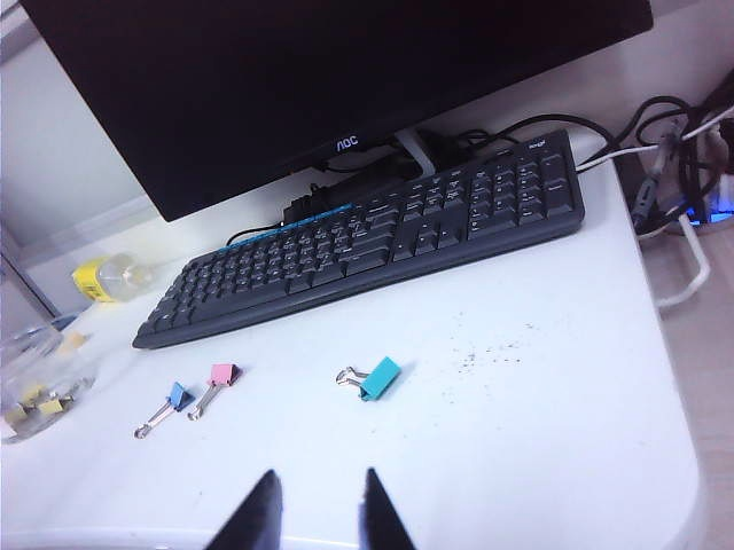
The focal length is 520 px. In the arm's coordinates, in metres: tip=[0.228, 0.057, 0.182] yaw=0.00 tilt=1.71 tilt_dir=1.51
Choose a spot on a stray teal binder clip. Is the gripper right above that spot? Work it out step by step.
Stray teal binder clip: pixel (373, 384)
Where the gripper would land: below the image
Gap right in the image ~ -0.039 m
Gap up in the image ~ 0.182 m
Image right, in the arm's axes = (cos(yaw), sin(yaw)) = (cos(0.00), sin(0.00)) = (1.000, 0.000)
Image up, in the arm's axes = (-sin(yaw), cos(yaw)) = (0.000, 1.000)
Move = gap right * image right + gap up * image up = -0.039 * (1.000, 0.000) + 0.182 * (0.000, 1.000) = (-0.039, 0.182) m
Goal = tip + move = (0.228, 0.057) + (-0.039, 0.182) = (0.189, 0.239) m
Distance to move = sqrt((-0.039)**2 + 0.182**2) = 0.186 m
Lined up (within 0.02 m)? 0.186 >= 0.02, so no
